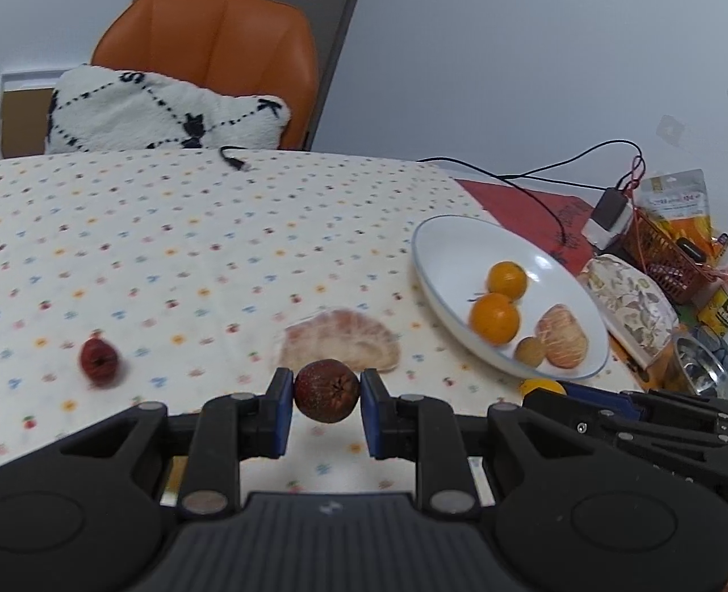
The dotted worktop cloth located at (105,239) lies at roughly 0.281m from the camera.
Seen from the camera, the spot at (627,421) lies at a depth of 0.150m.
As the crow flies, the spot at (384,340) to the dotted worktop cloth located at (105,239) is 0.225m.
The direct distance between the spot at (289,220) and the peeled pomelo segment located at (341,341) works out to 0.160m.
The spot at (511,203) and the dark red fruit located at (325,390) are 0.576m apart.
From where the picture was taken, the brown basket located at (665,253) is about 0.637m away.
Relative to the camera, the patterned pouch located at (631,305) sits at a depth of 0.414m.
From the patterned pouch located at (631,305) to the black-and-white cushion located at (162,112) it is 0.796m.
